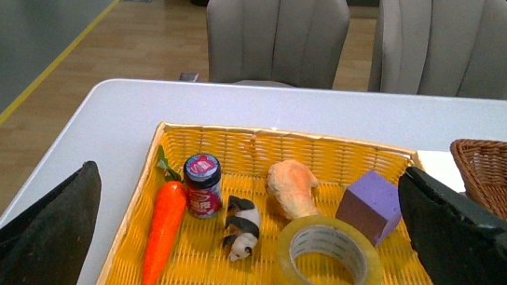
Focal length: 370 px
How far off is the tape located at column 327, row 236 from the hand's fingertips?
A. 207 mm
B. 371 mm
B. 371 mm
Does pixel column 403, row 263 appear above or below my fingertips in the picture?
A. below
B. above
A. below
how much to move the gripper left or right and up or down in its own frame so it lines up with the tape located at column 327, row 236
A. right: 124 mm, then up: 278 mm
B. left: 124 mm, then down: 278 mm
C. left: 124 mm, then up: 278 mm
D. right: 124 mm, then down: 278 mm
D. right: 124 mm, then down: 278 mm
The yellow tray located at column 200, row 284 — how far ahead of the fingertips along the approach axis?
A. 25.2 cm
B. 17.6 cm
B. 17.6 cm
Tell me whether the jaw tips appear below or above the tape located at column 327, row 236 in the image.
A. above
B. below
A. above
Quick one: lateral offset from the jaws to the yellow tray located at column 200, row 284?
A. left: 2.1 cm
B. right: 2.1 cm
A. left: 2.1 cm
